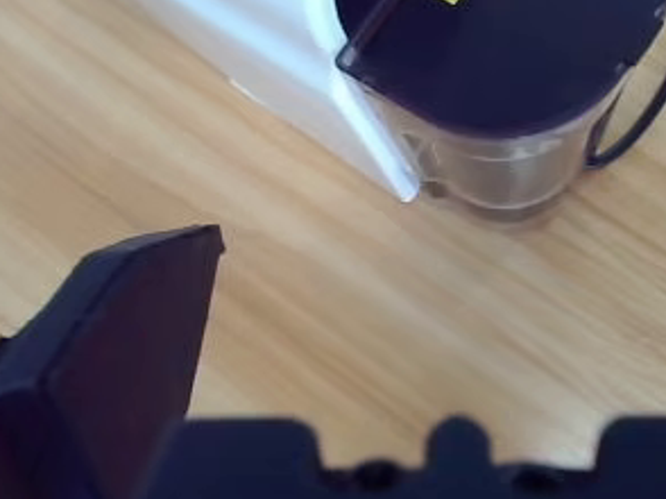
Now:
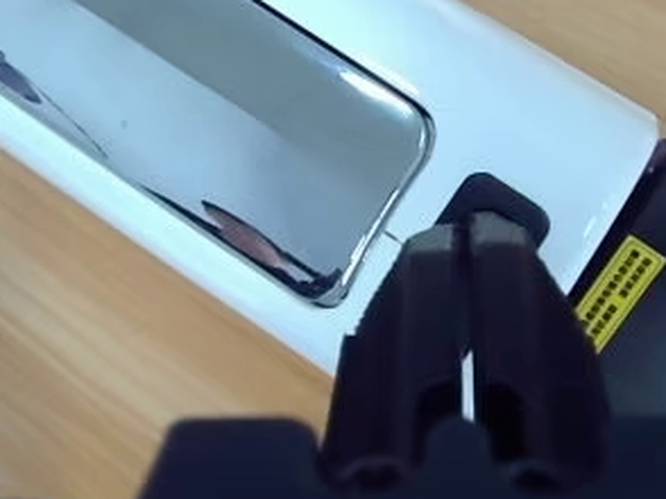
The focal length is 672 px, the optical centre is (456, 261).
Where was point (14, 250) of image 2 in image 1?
out of view
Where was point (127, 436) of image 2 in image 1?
out of view
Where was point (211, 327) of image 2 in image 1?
[94, 209]
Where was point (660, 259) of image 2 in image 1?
out of view
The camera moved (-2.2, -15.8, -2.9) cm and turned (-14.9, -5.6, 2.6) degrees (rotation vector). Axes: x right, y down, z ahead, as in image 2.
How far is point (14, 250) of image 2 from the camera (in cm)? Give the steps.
In image 1: out of view, so can't triangulate
Depth by eye ≈ 42.0 cm
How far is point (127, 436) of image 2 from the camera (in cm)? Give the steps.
In image 1: out of view, so can't triangulate
Depth by eye ≈ 42.1 cm
